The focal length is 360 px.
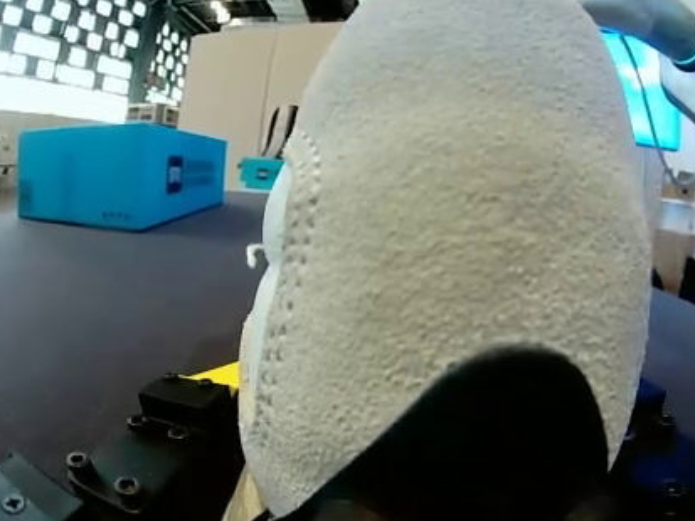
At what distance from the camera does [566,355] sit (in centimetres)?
4.2

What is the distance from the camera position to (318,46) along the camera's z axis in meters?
2.13

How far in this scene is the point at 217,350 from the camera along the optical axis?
0.597 feet

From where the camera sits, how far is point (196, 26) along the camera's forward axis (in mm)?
4978

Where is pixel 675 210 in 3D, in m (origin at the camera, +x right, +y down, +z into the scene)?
(2.650, -0.333, 1.966)

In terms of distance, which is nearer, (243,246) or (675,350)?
(675,350)

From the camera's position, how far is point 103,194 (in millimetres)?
402

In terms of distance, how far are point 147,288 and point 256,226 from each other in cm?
30.5

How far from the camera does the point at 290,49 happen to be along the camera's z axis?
2.17 metres

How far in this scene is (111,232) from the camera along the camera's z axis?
39.7 cm

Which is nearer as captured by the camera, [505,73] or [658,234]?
[505,73]

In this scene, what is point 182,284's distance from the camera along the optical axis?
0.881 ft

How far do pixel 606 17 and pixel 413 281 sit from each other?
55.1cm

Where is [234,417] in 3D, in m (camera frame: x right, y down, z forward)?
(-0.028, 0.038, 0.078)

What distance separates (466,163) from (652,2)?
23.15 inches

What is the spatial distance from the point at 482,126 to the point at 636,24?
55.9cm

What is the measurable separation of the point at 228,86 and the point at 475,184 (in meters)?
2.75

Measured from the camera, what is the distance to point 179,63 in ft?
16.53

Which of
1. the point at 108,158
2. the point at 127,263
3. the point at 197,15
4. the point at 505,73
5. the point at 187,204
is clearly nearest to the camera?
the point at 505,73

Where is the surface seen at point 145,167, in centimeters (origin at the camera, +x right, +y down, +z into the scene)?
(-27.3, -11.3, 40.7)

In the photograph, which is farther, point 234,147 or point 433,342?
point 234,147

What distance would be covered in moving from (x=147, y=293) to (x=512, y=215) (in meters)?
0.27

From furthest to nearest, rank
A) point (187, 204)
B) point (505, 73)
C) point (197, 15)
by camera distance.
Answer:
1. point (197, 15)
2. point (187, 204)
3. point (505, 73)
